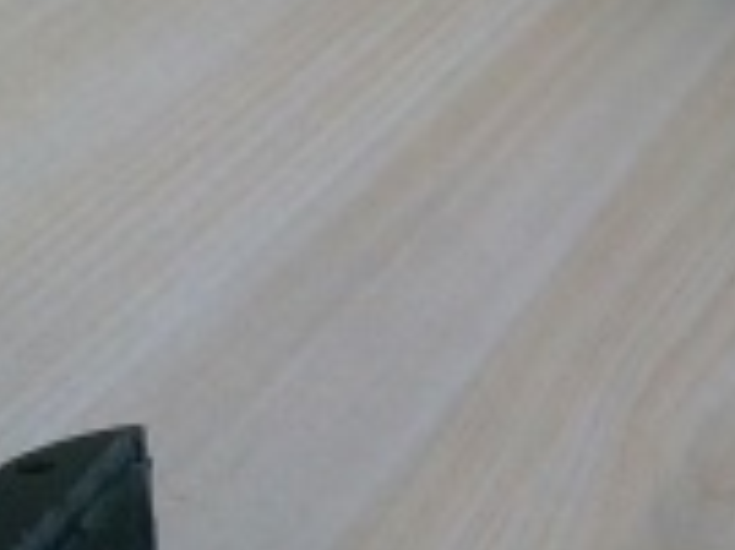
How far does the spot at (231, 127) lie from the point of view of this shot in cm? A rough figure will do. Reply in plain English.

From where the picture was taken, the spot at (231, 127) is about 18 cm away.

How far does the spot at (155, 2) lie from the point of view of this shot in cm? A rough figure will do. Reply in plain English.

From where the picture was taken, the spot at (155, 2) is about 19 cm away.

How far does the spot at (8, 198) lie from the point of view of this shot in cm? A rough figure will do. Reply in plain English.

From where the picture was taken, the spot at (8, 198) is about 16 cm away.

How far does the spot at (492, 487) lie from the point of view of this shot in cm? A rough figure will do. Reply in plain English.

From where the picture was taken, the spot at (492, 487) is about 15 cm away.

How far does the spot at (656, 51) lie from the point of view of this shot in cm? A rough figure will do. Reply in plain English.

From where the picture was taken, the spot at (656, 51) is about 21 cm away.

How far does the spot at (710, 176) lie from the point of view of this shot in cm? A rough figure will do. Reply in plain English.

From where the picture was taken, the spot at (710, 176) is about 19 cm away.

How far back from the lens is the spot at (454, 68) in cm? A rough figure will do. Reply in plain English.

The distance from the camera to the spot at (454, 68) is 19 cm.

